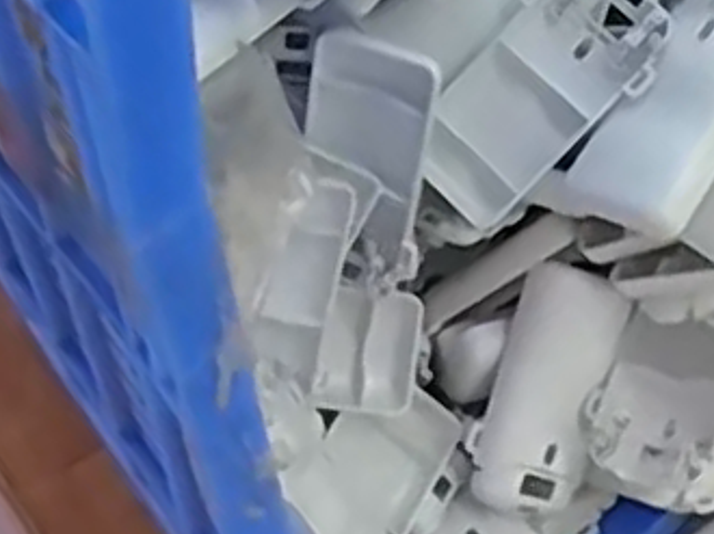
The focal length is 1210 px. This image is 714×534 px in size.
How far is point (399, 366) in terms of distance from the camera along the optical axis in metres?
0.462

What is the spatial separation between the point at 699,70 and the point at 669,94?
0.48 inches

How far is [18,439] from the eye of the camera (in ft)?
1.902

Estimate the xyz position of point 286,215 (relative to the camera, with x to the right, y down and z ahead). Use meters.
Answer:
(-0.024, -0.018, 0.405)

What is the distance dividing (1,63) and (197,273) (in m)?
0.165

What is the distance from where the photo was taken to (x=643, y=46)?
15.96 inches

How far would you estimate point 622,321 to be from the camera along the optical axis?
0.470 meters

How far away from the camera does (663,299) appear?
17.77 inches

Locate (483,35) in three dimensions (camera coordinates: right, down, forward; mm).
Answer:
(44, -81, 422)

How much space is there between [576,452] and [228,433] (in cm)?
21.5

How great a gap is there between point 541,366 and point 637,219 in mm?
85

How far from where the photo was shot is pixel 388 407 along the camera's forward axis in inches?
18.10

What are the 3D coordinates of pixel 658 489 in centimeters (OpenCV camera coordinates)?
(10.8, 7.9, 45.7)

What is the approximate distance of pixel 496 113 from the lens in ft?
1.386

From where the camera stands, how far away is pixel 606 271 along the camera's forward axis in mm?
459

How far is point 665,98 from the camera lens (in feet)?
1.331
